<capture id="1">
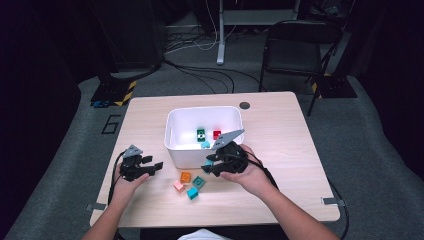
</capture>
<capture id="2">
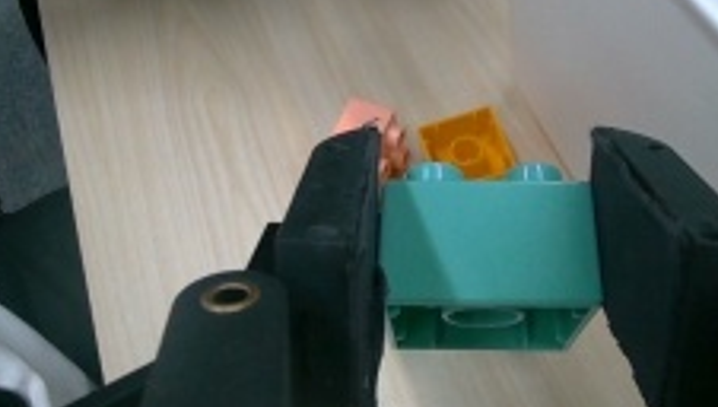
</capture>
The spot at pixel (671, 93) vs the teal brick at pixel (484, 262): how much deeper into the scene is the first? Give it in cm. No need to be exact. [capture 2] 6 centimetres
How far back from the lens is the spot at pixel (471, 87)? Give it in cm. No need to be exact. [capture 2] 30 centimetres
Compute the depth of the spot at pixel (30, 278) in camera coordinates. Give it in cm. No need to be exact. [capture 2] 37 centimetres
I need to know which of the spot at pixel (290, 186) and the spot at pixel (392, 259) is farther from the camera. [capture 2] The spot at pixel (290, 186)
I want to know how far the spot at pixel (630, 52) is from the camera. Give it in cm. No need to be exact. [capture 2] 17 centimetres
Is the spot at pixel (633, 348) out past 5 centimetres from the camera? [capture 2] Yep
